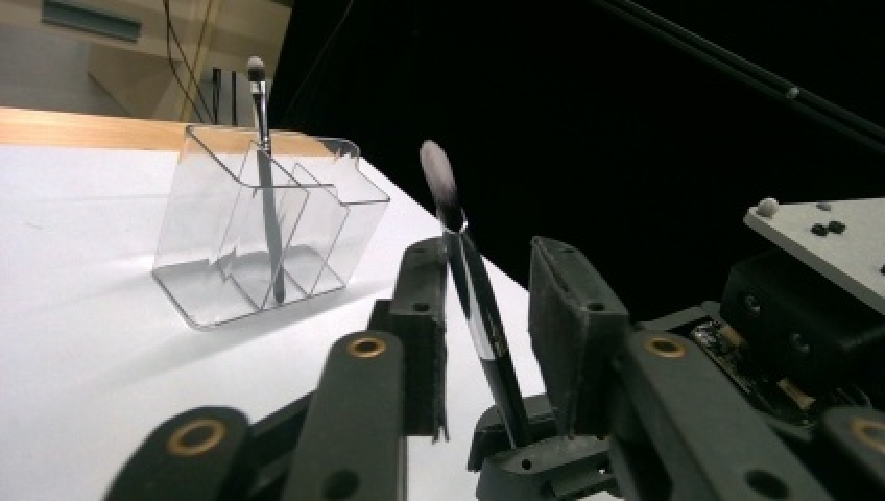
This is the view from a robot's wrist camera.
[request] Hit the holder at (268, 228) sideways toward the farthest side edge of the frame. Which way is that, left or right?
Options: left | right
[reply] right
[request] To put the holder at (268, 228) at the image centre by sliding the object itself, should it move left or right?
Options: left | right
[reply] right
